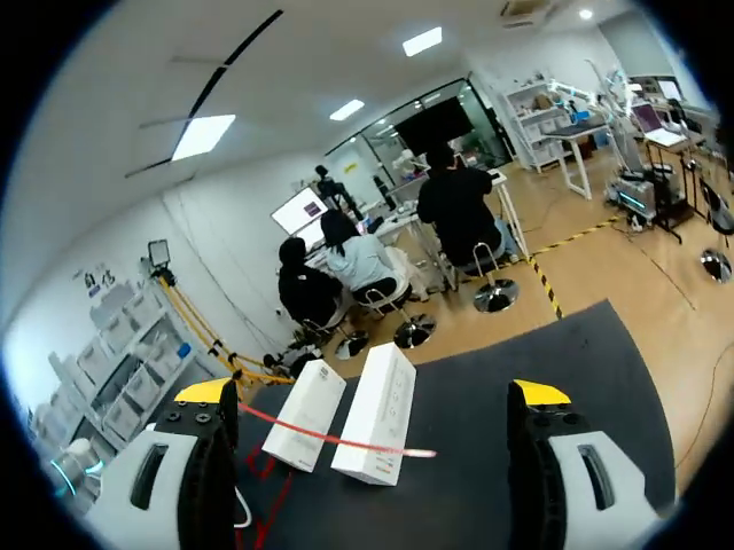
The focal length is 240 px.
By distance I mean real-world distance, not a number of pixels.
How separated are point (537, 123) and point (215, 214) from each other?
16.847ft

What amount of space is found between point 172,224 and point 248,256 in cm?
114.1

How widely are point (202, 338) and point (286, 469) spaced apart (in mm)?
1642

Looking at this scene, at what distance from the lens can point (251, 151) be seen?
10.197 ft

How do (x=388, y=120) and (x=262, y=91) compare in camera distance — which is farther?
(x=388, y=120)

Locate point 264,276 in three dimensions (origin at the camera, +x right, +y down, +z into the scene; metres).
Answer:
(-1.456, -0.045, 3.015)

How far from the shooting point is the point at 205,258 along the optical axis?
2336 millimetres

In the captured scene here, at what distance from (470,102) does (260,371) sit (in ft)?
20.115

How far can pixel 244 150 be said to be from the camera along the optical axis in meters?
2.905

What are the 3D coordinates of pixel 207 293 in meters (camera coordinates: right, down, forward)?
(-1.834, 0.153, 2.217)

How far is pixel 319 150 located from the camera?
544.3cm

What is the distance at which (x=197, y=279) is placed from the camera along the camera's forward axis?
216.7 cm

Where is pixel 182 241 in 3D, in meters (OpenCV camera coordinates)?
(-2.174, -0.445, 2.112)

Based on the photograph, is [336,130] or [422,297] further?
[336,130]

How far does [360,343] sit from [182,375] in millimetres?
1798

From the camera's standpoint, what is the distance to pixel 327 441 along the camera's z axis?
474mm

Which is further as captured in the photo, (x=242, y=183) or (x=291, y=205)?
(x=242, y=183)

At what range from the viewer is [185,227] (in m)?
2.174

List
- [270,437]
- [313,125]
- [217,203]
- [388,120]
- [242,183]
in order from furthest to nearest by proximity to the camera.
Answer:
[388,120] > [313,125] > [242,183] > [217,203] > [270,437]

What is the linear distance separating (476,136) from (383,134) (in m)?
2.123

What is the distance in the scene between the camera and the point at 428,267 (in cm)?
218.9

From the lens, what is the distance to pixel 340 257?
1504 mm

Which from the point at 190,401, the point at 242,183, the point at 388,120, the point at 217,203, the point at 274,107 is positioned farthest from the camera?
the point at 388,120
